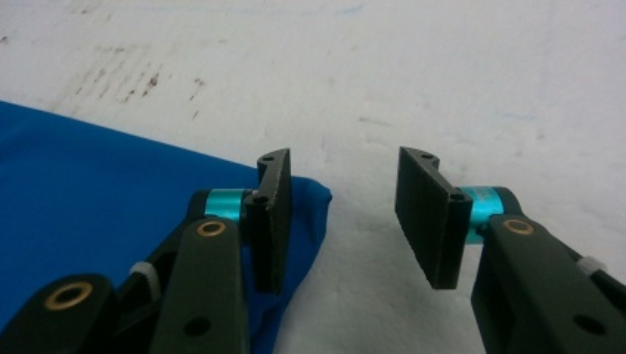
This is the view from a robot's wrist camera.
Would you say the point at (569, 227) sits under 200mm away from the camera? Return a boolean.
True
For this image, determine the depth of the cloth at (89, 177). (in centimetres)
About 15.9cm
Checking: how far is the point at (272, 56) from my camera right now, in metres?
About 0.168m
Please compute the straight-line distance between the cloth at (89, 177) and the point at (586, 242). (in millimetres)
About 205mm
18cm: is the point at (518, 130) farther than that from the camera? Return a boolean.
False
